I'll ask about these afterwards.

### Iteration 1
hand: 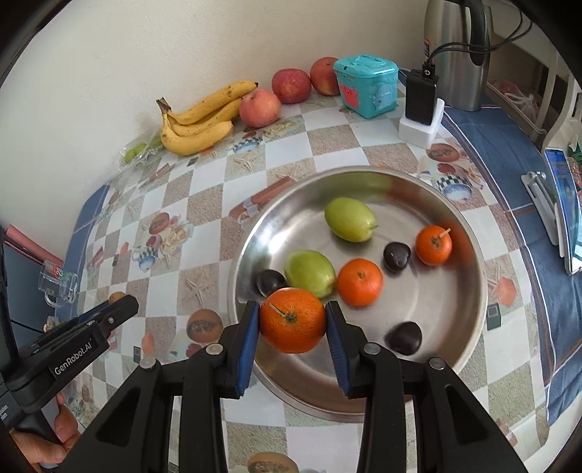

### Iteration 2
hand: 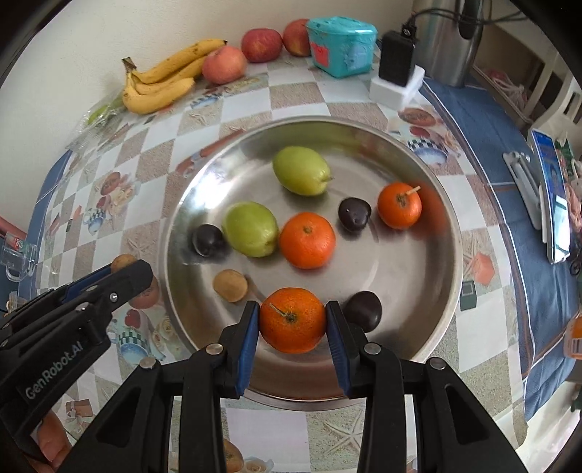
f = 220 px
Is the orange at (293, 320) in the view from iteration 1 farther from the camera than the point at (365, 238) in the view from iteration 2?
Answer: No.
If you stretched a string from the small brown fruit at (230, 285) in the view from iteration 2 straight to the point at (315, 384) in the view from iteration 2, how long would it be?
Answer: Roughly 9.3 centimetres.
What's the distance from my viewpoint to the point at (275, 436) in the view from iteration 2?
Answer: Roughly 13.2 centimetres.
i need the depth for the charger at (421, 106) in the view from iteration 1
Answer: Roughly 19.6 centimetres.
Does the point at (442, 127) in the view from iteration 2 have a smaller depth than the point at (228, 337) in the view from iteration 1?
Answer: No.
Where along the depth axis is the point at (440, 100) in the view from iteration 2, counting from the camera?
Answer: Roughly 21.3 centimetres.
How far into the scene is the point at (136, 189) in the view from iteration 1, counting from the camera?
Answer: Roughly 41.6 centimetres.
